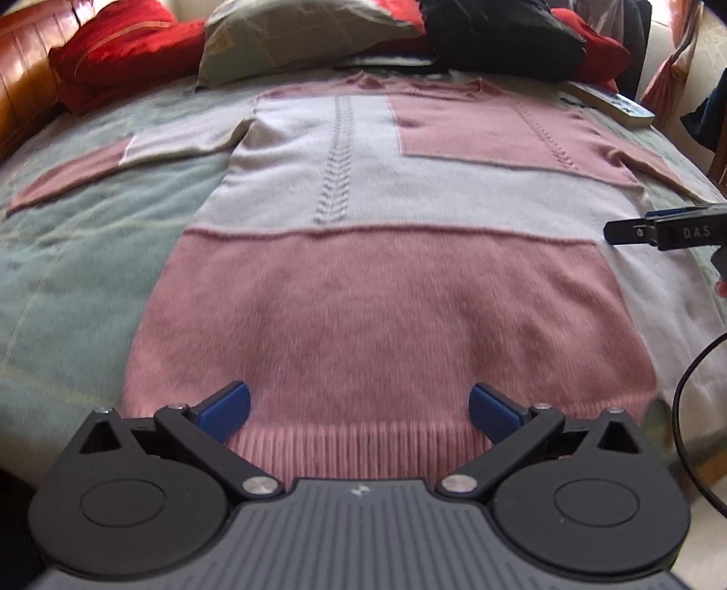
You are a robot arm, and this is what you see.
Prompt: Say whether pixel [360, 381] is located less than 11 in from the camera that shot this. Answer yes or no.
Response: Yes.

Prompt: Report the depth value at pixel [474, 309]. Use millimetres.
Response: 171

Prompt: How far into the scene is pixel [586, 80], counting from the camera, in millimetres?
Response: 631

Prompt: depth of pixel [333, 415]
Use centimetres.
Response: 13.9

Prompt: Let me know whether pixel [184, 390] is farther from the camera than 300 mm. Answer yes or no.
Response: No.

